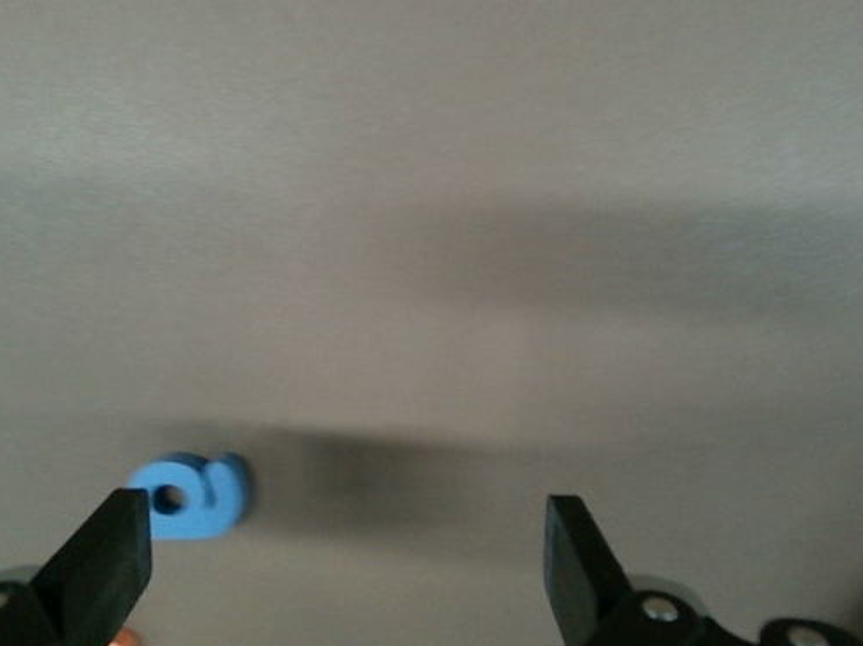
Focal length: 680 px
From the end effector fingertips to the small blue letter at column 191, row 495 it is 2.4in.
